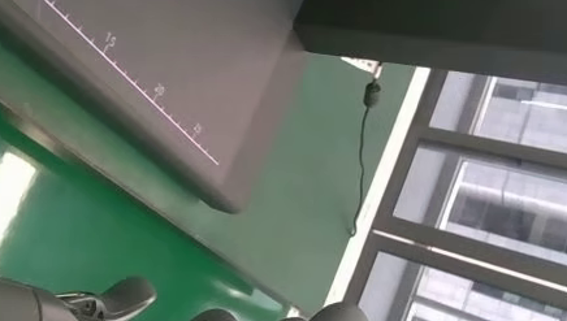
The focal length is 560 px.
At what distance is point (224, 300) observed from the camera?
570 millimetres

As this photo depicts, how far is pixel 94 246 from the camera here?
15.44 inches

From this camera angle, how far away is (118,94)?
0.31 metres

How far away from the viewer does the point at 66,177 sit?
1.166 ft

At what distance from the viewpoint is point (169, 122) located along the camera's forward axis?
0.36 meters

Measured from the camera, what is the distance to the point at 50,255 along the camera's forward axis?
357 millimetres

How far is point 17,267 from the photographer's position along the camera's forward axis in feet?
1.10

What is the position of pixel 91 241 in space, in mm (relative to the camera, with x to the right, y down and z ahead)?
(-138, 58, 387)

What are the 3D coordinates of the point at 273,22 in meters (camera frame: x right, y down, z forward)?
(-0.009, -0.107, 0.445)

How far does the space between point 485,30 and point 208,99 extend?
20.1 centimetres

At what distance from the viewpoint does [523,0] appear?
0.42m

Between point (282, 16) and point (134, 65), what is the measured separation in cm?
17.0

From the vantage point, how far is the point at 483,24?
1.375 ft

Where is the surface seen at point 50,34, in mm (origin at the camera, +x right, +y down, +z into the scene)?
(-114, -62, 264)
